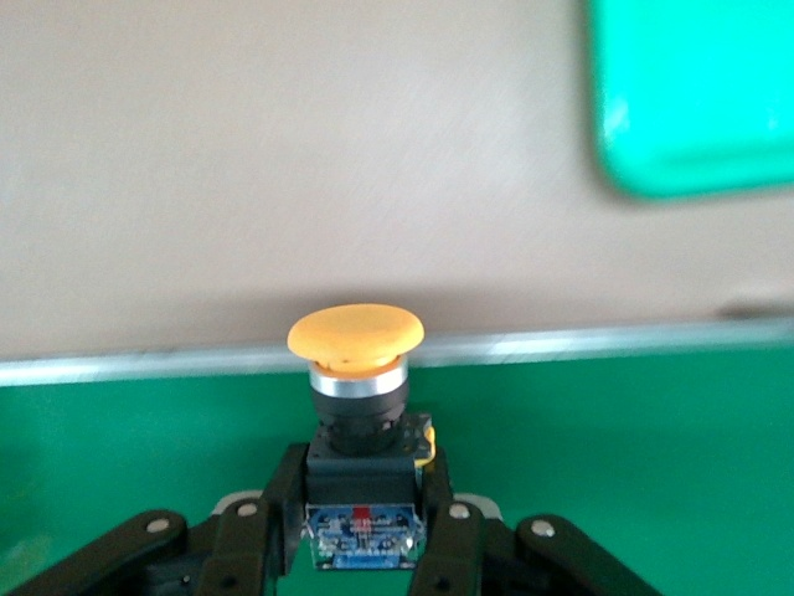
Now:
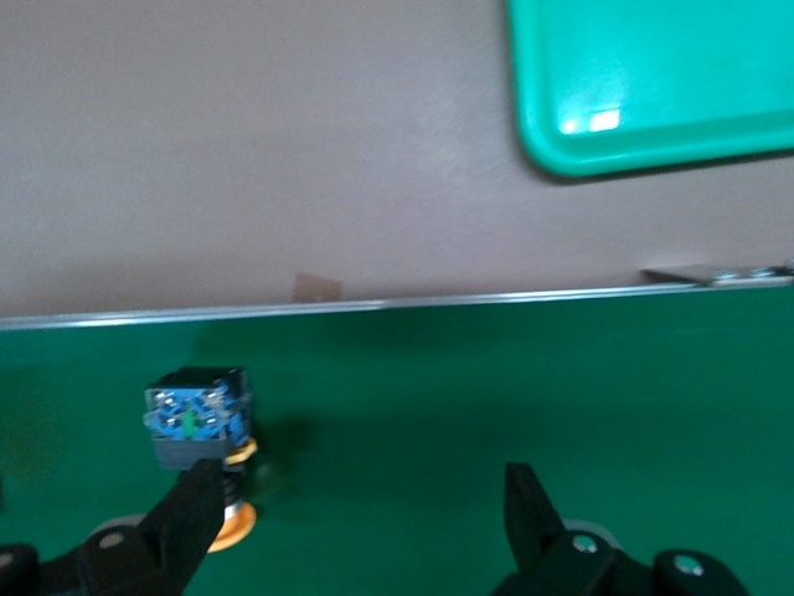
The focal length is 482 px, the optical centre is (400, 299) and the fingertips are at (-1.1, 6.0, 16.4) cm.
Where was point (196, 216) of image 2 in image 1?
[209, 238]
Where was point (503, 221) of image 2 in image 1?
[570, 247]
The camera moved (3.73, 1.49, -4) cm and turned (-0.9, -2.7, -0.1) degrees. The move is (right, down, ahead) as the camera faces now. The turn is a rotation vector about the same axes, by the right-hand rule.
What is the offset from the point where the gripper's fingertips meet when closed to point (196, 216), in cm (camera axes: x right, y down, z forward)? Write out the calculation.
In image 1: (209, 238)
Lens distortion: small
Corrected for the turn = (209, 238) rotated by (0.9, 2.7, 0.1) degrees = (235, 231)
Disparity in x = 235 - 196 = 39 px
Pixels from centre = 235 - 400 = -165 px
Depth = (focal length × move right - pixels from centre × move ahead) / disparity = (482 × 3.73 - (-165) × (-4)) / 39 = (1797.86 - 660) / 39 = 1137.86 / 39 = 29.2 cm
Right of the camera = (x - centre x) × depth / focal length = (196 - 400) × 29.2 / 482 = -12.4 cm
Down from the camera = (y - centre y) × depth / focal length = (216 - 299) × 29.2 / 482 = -5.0 cm
Offset = (right, down, depth) - fingertips = (-12.4, -5.0, 29.2) - (-1.1, 6.0, 16.4) = (-11.3, -11.0, 12.8) cm
Would the fingertips close on that exact spot? no
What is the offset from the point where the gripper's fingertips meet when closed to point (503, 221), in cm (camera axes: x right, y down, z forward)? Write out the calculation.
In image 1: (570, 247)
Lens distortion: small
Corrected for the turn = (570, 247) rotated by (0.9, 2.7, 0.1) degrees = (596, 239)
Disparity in x = 596 - 503 = 93 px
Pixels from centre = 596 - 400 = 196 px
Depth = (focal length × move right - pixels from centre × move ahead) / disparity = (482 × 3.73 - 196 × (-4)) / 93 = (1797.86 - (-784)) / 93 = 2581.86 / 93 = 27.8 cm
Right of the camera = (x - centre x) × depth / focal length = (503 - 400) × 27.8 / 482 = 5.9 cm
Down from the camera = (y - centre y) × depth / focal length = (221 - 299) × 27.8 / 482 = -4.5 cm
Offset = (right, down, depth) - fingertips = (5.9, -4.5, 27.8) - (-1.1, 6.0, 16.4) = (7.0, -10.5, 11.4) cm
Would the fingertips close on that exact spot? no
